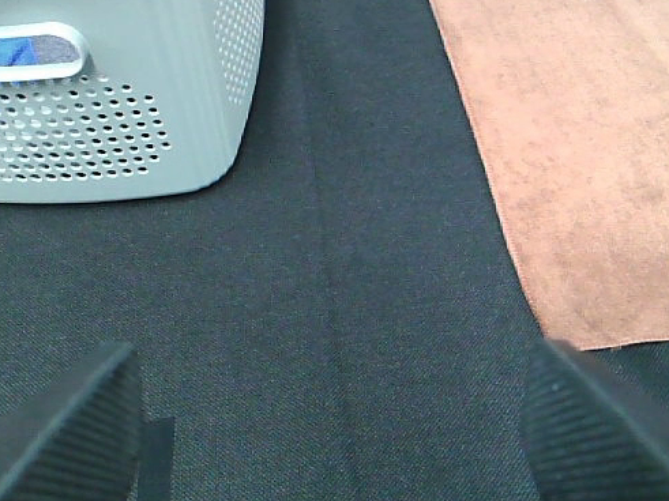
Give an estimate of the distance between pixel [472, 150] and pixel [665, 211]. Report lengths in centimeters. About 13.3 centimeters
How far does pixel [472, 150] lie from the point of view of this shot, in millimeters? About 489 millimeters
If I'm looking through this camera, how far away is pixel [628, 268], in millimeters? About 421 millimeters
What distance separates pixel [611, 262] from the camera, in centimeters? About 42.5 centimeters
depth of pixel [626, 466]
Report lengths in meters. About 0.088 meters
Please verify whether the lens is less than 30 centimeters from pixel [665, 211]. No
